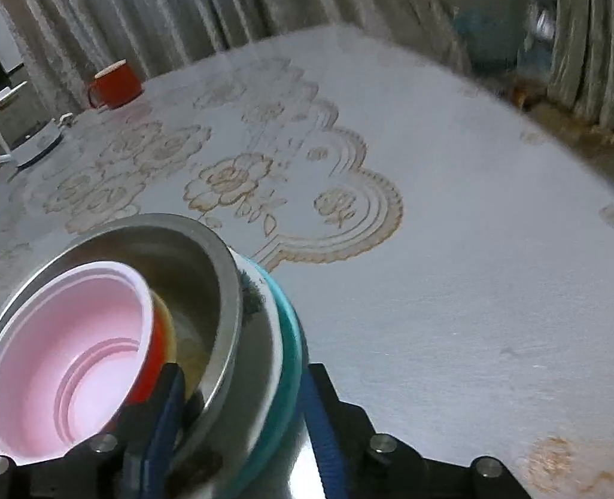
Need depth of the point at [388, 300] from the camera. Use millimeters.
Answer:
216
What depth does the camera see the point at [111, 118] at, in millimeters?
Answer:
630
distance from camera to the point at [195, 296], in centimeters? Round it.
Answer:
19
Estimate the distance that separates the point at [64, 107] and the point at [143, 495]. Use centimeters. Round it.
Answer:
216
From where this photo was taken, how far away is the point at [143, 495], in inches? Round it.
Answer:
2
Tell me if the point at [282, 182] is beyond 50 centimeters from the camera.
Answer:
No.
